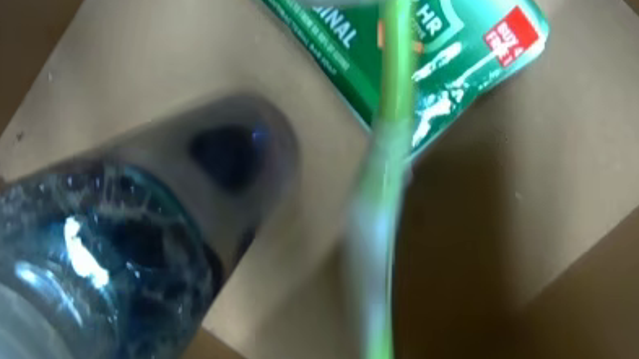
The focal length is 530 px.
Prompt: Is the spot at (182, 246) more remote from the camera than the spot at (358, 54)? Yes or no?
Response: No

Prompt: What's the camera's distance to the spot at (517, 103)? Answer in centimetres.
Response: 16.7

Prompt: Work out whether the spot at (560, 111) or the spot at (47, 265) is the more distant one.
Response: spot at (560, 111)

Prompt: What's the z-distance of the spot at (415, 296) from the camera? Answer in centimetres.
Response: 19.3

